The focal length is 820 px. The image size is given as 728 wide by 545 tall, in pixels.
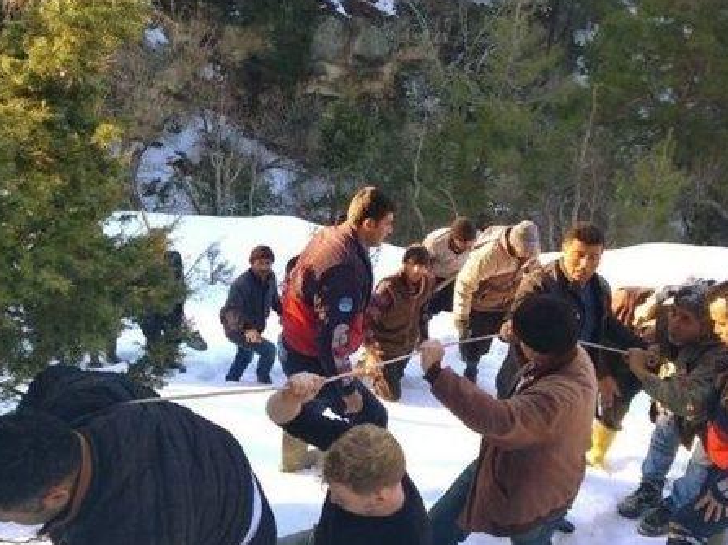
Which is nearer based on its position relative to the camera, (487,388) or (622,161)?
(487,388)

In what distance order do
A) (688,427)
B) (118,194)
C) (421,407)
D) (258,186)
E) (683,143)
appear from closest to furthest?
1. (688,427)
2. (118,194)
3. (421,407)
4. (683,143)
5. (258,186)

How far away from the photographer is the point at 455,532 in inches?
143

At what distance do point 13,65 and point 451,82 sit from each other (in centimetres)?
2074

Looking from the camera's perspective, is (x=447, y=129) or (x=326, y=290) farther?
(x=447, y=129)

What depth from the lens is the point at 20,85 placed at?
4583 mm

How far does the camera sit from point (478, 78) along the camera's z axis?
23437mm

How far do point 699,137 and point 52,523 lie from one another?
20.4 meters

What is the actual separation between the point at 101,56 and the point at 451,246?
3567 mm

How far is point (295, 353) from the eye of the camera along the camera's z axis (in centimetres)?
458

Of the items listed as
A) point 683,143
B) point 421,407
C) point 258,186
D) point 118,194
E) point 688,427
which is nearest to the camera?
point 688,427

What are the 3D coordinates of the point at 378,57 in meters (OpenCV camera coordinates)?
(0.50, -7.26, 27.37)

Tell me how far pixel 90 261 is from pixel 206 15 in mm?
23216

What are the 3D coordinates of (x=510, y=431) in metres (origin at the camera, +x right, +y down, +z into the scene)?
(0.55, 0.59, 3.02)

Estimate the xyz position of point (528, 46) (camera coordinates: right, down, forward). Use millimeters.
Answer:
(4526, -6228, 22071)

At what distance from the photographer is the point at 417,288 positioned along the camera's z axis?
6659mm

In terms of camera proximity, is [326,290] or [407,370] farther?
[407,370]

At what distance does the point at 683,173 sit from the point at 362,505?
1781 centimetres

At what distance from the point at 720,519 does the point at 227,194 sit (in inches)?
809

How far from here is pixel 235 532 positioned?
8.53 ft

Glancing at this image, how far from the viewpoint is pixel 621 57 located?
20.3 metres

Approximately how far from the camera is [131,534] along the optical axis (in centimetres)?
218

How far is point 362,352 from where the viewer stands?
7490 mm
